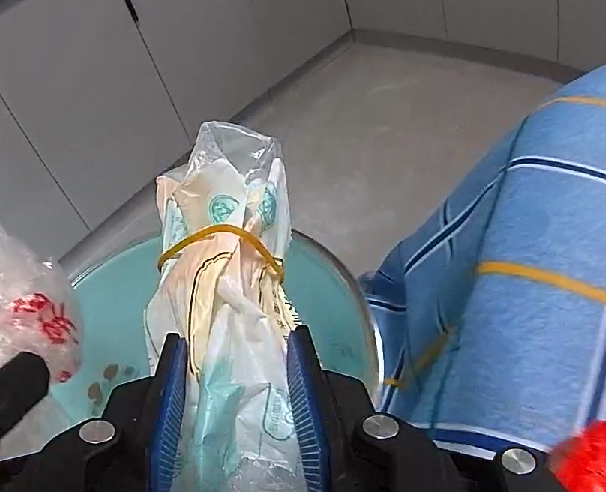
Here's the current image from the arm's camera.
Operator: Please report the distance between the lens and the surface at (485, 127). In feet, please. Answer in a sentence.
Robot: Looking through the camera, the surface at (485, 127) is about 4.1 feet away.
Operator: Please report the distance between the lens and the surface at (454, 275). In feet, please. Answer in a sentence.
Robot: Looking through the camera, the surface at (454, 275) is about 0.9 feet away.
Operator: Please report the distance between the lens and the surface at (493, 310). In feet, please. Answer in a sentence.
Robot: Looking through the camera, the surface at (493, 310) is about 0.6 feet away.
Operator: Please report the distance between the lens and the surface at (431, 47). In feet, please. Answer in a sentence.
Robot: Looking through the camera, the surface at (431, 47) is about 5.0 feet away.
Operator: Please report the distance between the lens and the surface at (285, 469). In feet, please. Answer in a sentence.
Robot: Looking through the camera, the surface at (285, 469) is about 0.3 feet away.
Operator: Please report the distance between the lens and the surface at (455, 94). In feet, please. Answer in a sentence.
Robot: Looking through the camera, the surface at (455, 94) is about 4.5 feet away.
Operator: Compute the norm of the vector from the surface at (169, 115) to the surface at (285, 469). In feet, please. Reply in plain English.
Robot: Straight-line distance, the surface at (169, 115) to the surface at (285, 469): 4.1 feet.
Operator: Range to the surface at (169, 115), in feet? Answer in a sentence.
Robot: In this image, the depth of the surface at (169, 115) is roughly 4.0 feet.
